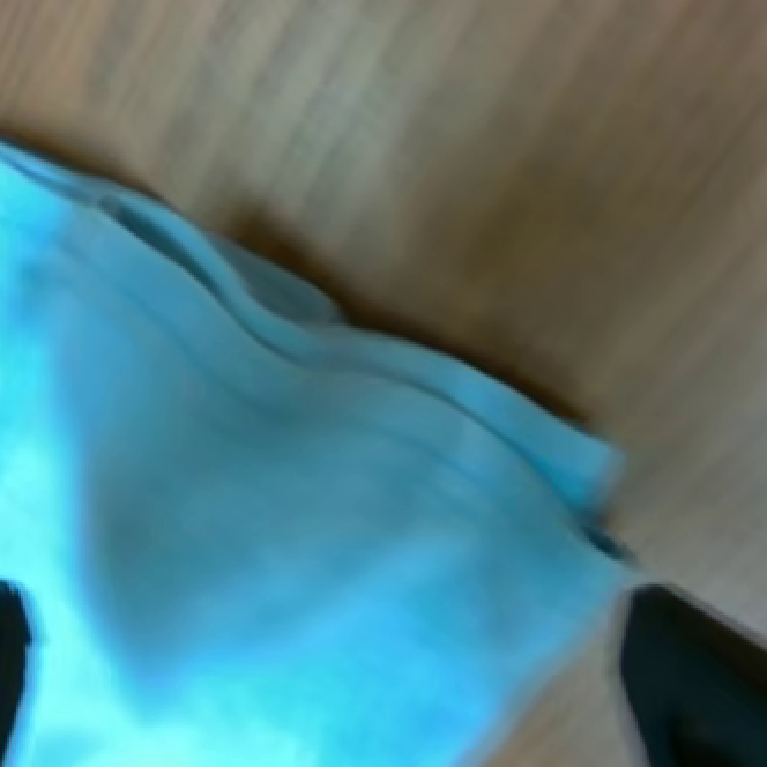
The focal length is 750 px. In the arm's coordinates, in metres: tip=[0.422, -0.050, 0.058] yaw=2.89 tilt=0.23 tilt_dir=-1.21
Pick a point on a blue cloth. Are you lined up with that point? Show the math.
Blue cloth: at (271, 500)
Spot straight below the gripper: (364, 450)
Gap right in the image ≈ -0.020 m
Gap up in the image ≈ -0.011 m
Image right, in the arm's axes = (cos(yaw), sin(yaw)) = (cos(2.89), sin(2.89)) = (-0.969, 0.249)
Image up, in the arm's axes = (-sin(yaw), cos(yaw)) = (-0.249, -0.969)
Move = gap right × image right + gap up × image up = -0.020 × (-0.969, 0.249) + (-0.011) × (-0.249, -0.969) = (0.022, 0.006) m
Target = tip + move = (0.422, -0.050) + (0.022, 0.006) = (0.444, -0.044) m
Distance to move = √(0.022² + 0.006²) = 0.023 m
Lined up (within 0.02 m)? 0.023 ≥ 0.02, so no
